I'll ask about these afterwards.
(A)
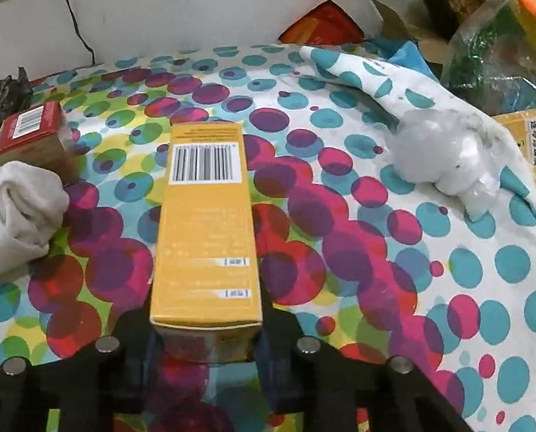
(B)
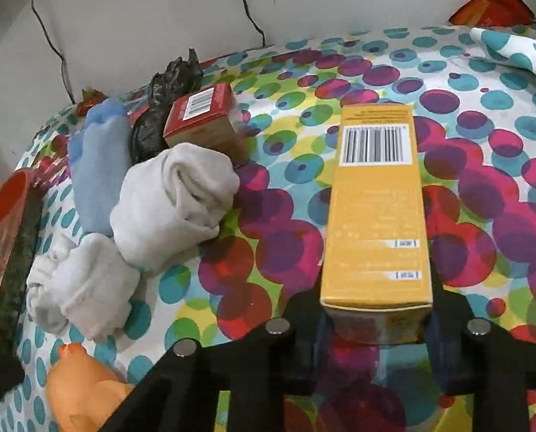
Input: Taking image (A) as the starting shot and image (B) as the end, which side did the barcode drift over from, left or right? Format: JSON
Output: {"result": "left"}
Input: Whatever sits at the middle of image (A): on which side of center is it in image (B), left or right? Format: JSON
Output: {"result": "right"}
